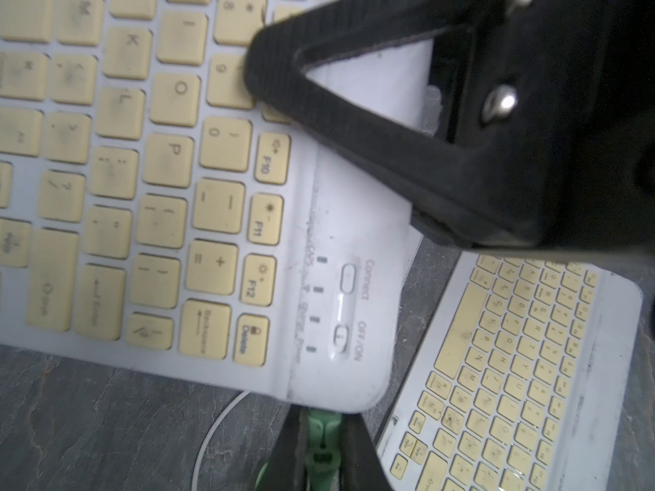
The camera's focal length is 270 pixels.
Q: How much distance separates the camera from the spot at (513, 473) in centimetres?
A: Around 20.5 centimeters
Q: How much distance separates the camera from the spot at (518, 419) in centimetres?
A: Around 21.9 centimeters
Q: How much distance separates the camera from the spot at (197, 182) in centimetres?
A: Around 7.9 centimeters
Q: How much distance separates the camera from the spot at (360, 30) in centimetres?
A: Around 6.6 centimeters
Q: How much distance separates the camera from the spot at (310, 193) in centimetres?
A: Around 7.7 centimeters
